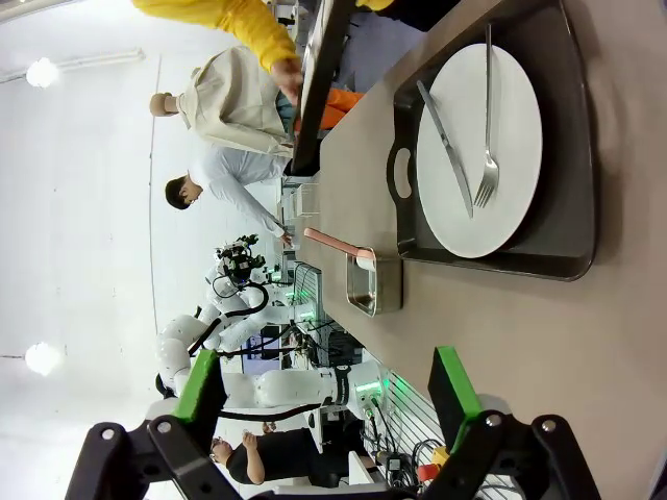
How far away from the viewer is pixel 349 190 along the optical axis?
97.7 centimetres

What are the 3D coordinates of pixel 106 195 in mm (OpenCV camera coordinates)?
(-2269, -600, 3250)

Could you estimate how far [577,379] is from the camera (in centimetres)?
28.5

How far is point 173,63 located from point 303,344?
3103mm

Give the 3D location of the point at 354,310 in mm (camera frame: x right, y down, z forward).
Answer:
(52, 142, 957)

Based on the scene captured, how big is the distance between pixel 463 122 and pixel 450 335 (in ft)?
0.966

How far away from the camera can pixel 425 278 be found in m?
0.591

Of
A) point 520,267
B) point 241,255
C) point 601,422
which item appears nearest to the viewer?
point 601,422

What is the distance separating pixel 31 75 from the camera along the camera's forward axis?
111.30 inches

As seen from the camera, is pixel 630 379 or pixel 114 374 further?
pixel 114 374

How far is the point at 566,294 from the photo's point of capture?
307 millimetres

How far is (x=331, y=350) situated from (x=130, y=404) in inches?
104.04

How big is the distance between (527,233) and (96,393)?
4.282 metres

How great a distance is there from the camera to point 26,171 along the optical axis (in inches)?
115.82

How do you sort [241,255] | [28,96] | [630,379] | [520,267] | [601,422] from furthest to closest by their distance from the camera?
[28,96] > [241,255] > [520,267] > [601,422] > [630,379]

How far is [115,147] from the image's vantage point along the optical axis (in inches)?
127.34

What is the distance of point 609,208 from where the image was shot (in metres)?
0.255

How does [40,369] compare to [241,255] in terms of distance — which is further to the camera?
[40,369]

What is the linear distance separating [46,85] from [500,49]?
4.489m

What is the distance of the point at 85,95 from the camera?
3079 millimetres

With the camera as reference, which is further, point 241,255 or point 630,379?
point 241,255

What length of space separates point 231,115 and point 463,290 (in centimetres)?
177.0

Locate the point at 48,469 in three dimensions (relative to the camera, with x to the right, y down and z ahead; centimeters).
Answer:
(-333.1, 248.9, 292.7)
